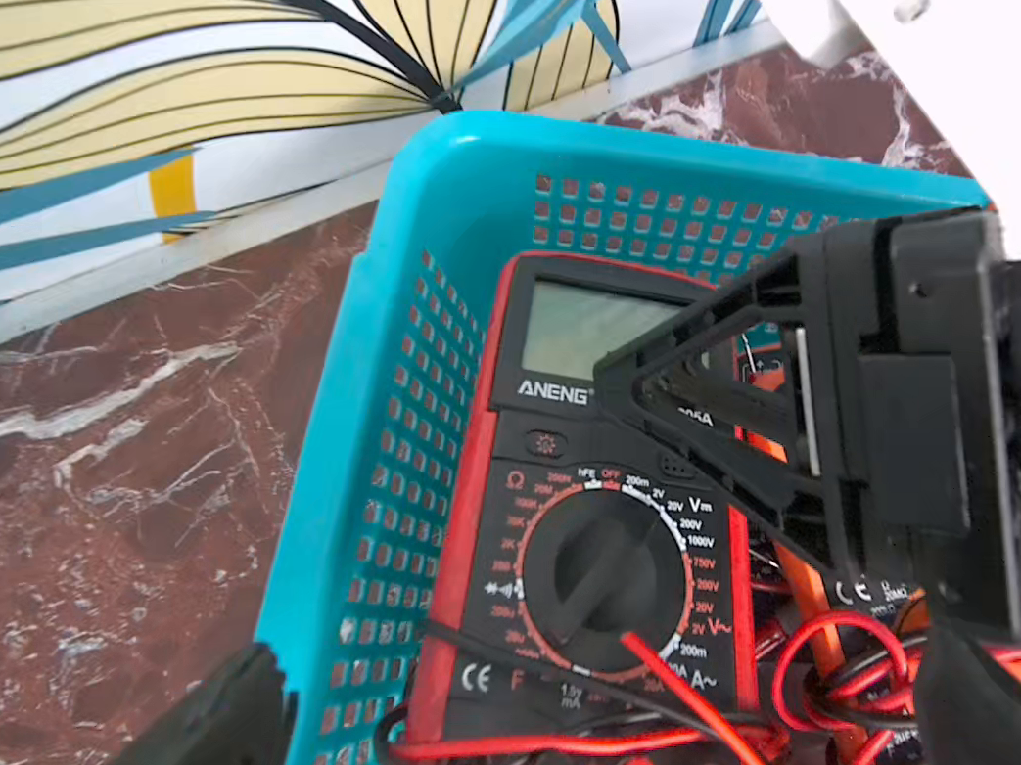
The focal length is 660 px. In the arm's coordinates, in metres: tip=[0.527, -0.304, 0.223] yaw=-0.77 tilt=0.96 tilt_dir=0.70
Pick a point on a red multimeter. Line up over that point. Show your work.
Red multimeter: pixel (580, 520)
Where the gripper would land: (563, 663)
Error right in the picture ≈ 0.005 m
Error up in the picture ≈ 0.032 m
Picture right, in the arm's axes = (cos(yaw), sin(yaw)) = (cos(-0.77), sin(-0.77)) = (0.718, -0.696)
Picture up, in the arm's axes = (-sin(yaw), cos(yaw)) = (0.696, 0.718)
Move = error right * picture right + error up * picture up = 0.005 * (0.718, -0.696) + 0.032 * (0.696, 0.718) = (0.026, 0.019) m
Goal = tip + move = (0.527, -0.304) + (0.026, 0.019) = (0.553, -0.285) m
Length of the move = sqrt(0.026^2 + 0.019^2) = 0.032 m
Lined up already (within 0.02 m)? 0.032 >= 0.02, so no
